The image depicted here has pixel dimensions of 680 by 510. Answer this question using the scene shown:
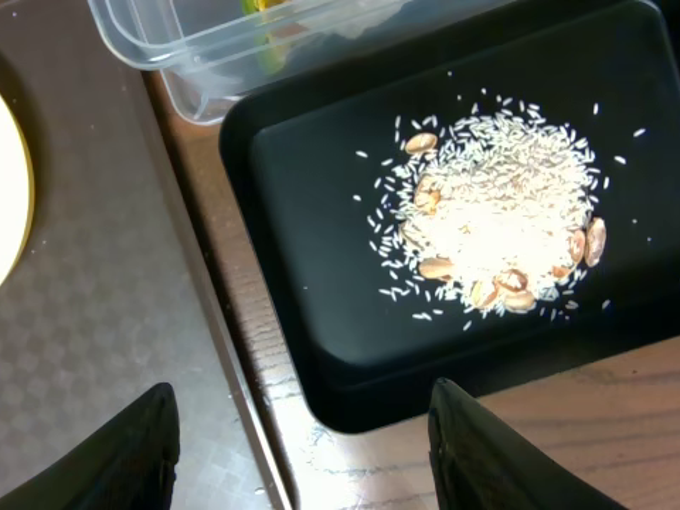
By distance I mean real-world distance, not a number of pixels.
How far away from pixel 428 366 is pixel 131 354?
18.4 centimetres

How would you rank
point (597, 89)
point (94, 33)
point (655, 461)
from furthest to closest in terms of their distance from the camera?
1. point (655, 461)
2. point (597, 89)
3. point (94, 33)

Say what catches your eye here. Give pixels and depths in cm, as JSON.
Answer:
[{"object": "black tray", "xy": [313, 353], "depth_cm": 28.2}]

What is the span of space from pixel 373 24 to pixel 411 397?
204 millimetres

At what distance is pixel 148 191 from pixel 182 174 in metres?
0.023

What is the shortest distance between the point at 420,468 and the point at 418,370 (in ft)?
0.212

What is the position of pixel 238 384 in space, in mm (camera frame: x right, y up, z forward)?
(-63, -80, 280)

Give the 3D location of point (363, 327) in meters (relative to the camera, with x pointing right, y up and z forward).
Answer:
(0.014, -0.044, 0.283)

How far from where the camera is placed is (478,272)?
0.281 meters

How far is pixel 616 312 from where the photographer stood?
0.950ft

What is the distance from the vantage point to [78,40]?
0.846 feet

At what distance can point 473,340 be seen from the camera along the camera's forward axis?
28.8 centimetres

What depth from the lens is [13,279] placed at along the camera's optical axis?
26.7cm

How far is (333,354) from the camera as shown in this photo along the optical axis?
28.3cm

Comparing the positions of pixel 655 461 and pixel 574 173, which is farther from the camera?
pixel 655 461

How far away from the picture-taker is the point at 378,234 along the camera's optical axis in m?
0.278

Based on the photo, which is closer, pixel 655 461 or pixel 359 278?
pixel 359 278

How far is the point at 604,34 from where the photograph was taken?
0.908 ft
